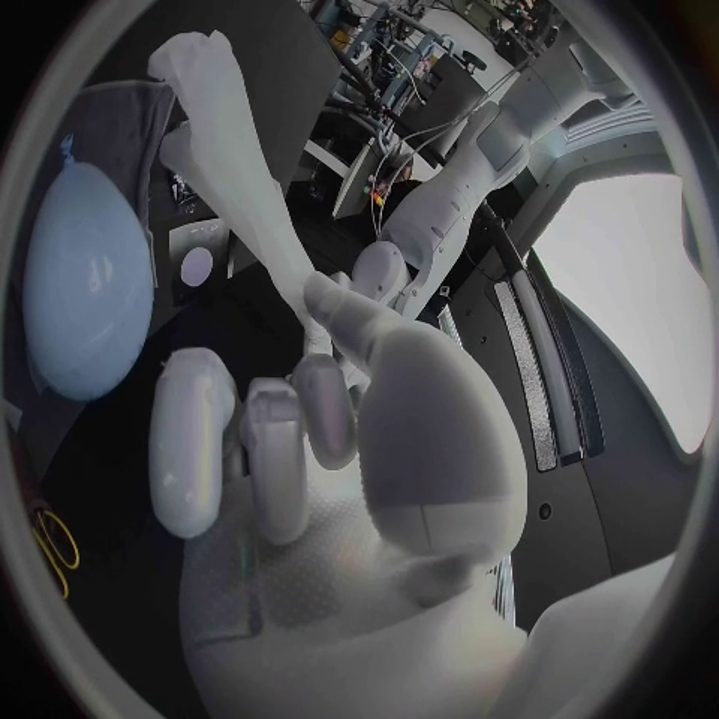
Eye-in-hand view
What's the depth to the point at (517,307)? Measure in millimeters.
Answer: Close to 376 mm.
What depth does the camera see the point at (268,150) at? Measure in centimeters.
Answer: The depth is 37.2 cm.
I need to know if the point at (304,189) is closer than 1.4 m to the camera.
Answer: No
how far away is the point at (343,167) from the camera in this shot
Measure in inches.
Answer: Roughly 50.4 in.
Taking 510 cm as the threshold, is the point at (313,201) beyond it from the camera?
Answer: No
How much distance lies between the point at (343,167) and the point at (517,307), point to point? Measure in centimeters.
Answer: I'd say 148.6 cm.
